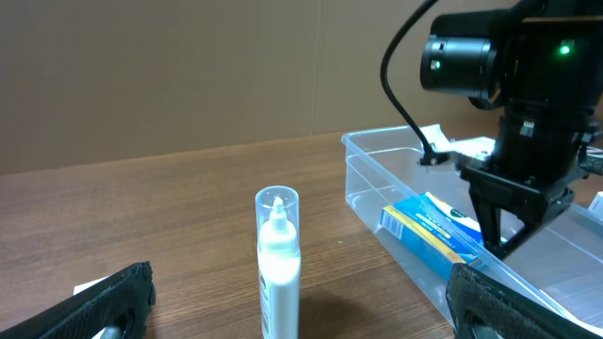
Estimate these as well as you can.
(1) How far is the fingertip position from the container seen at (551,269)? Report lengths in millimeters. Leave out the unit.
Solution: 337
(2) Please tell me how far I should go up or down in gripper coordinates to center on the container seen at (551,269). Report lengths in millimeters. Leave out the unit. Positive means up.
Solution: -153
